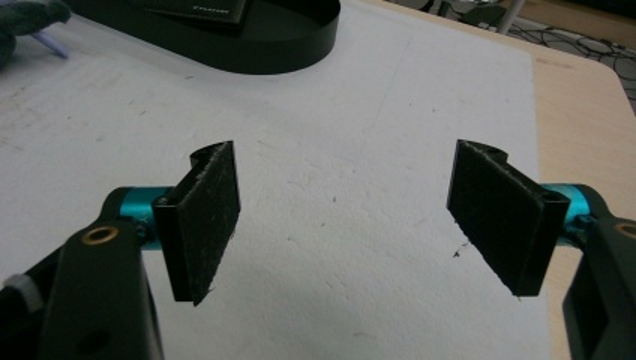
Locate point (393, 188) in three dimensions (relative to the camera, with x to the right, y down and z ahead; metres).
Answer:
(0.048, 0.005, 0.206)

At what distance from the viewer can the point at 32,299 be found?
0.063 m

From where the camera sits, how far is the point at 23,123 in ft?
0.676

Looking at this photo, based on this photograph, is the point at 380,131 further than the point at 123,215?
Yes

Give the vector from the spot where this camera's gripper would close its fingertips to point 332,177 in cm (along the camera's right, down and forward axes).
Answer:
(0.0, -0.8, 9.3)

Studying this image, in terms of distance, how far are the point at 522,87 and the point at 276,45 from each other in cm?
23.1

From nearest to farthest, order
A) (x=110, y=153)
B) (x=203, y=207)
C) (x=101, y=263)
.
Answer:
(x=101, y=263) → (x=203, y=207) → (x=110, y=153)

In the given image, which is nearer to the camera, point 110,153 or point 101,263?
point 101,263

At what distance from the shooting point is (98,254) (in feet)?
0.207

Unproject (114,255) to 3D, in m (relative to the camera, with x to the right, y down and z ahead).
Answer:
(-0.039, 0.015, 0.063)

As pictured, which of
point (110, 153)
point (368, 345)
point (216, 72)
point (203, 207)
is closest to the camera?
point (203, 207)

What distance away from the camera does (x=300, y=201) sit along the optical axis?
0.627ft

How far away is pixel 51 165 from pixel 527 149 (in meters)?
0.319

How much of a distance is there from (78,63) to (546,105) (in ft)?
1.380

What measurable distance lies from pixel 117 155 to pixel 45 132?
5.1 centimetres

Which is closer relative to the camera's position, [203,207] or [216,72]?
[203,207]

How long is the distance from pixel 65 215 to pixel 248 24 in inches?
9.29

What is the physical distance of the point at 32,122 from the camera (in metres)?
0.207

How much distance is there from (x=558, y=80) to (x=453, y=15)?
6.280 feet

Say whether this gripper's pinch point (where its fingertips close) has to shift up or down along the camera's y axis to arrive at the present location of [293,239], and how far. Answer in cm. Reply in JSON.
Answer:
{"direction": "down", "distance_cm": 2.5}

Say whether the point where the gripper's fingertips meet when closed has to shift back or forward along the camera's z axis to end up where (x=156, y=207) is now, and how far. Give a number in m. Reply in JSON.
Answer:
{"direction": "back", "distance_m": 0.042}

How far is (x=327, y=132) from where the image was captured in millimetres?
232

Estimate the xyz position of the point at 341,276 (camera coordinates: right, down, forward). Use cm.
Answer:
(1.2, 4.9, 16.4)

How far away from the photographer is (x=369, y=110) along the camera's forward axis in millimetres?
254

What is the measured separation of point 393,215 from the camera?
0.631 feet

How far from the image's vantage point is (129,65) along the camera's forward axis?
257 millimetres

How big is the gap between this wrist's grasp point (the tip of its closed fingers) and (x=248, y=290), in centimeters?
7.5
